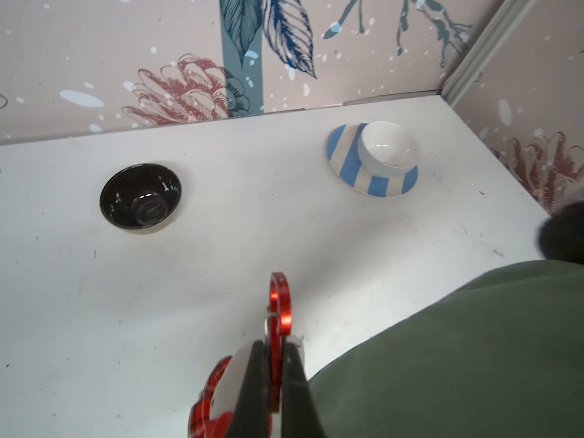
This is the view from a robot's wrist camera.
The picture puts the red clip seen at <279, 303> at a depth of 3.4 inches.
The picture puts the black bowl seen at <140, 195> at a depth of 15.3 inches.
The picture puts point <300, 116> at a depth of 23.4 inches.
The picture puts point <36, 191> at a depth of 15.4 inches.
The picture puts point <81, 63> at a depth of 16.1 inches.
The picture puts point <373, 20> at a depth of 22.0 inches.
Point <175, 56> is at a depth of 18.1 inches.
